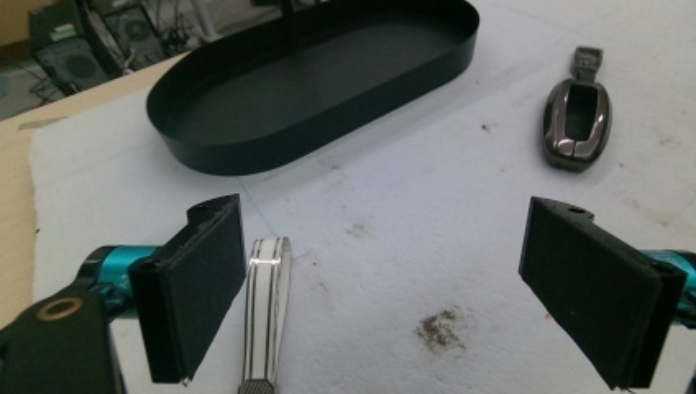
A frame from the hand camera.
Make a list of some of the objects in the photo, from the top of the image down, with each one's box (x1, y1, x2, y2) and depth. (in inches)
black speaker: [30, 0, 120, 95], 44.4 in
black oval tray: [146, 0, 479, 176], 12.3 in
black speaker: [92, 0, 166, 69], 52.5 in
metallic key fob case: [542, 48, 611, 171], 9.0 in
white striped strap: [240, 238, 291, 394], 7.3 in

